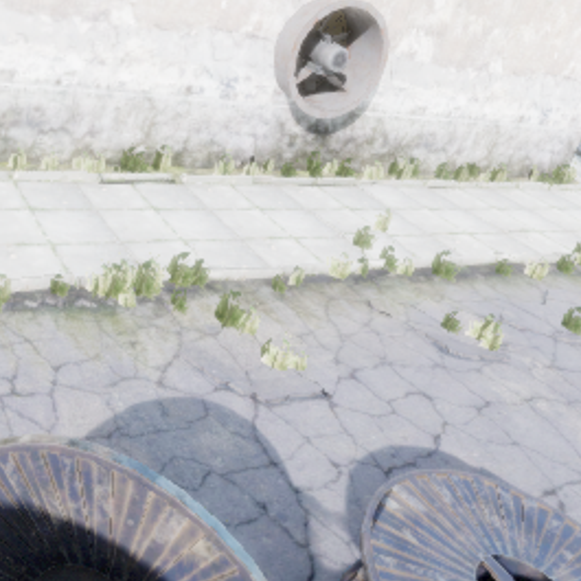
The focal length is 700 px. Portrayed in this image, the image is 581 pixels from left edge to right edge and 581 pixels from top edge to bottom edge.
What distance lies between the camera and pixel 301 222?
11975mm

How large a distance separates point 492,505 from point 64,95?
8.25 m

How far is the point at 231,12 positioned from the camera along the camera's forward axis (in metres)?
11.5

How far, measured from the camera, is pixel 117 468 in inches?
128

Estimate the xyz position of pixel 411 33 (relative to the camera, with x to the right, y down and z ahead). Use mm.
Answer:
(2355, -5152, 14055)

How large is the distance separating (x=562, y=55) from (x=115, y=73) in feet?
36.4

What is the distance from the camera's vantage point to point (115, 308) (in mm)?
8064

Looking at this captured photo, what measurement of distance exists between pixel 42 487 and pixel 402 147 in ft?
43.9

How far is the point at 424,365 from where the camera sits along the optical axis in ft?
30.1

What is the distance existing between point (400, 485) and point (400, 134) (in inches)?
431

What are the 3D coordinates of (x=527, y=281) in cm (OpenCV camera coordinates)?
(368, -27, 1252)

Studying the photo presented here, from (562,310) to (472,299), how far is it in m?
1.48

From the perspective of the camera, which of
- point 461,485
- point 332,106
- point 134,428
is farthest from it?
point 332,106

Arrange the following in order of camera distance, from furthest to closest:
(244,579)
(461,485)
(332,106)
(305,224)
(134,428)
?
(332,106) → (305,224) → (134,428) → (461,485) → (244,579)

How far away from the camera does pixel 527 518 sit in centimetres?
588

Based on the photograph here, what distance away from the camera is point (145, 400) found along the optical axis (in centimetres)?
691

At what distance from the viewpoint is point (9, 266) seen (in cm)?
809

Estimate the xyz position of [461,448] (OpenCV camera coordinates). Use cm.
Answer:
(158, 146, 779)

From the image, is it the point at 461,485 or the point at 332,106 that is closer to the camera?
the point at 461,485

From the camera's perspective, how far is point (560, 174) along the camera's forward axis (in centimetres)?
1884

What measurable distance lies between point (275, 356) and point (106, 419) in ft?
6.80

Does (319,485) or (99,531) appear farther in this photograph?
(319,485)

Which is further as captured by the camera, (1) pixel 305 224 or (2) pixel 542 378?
(1) pixel 305 224
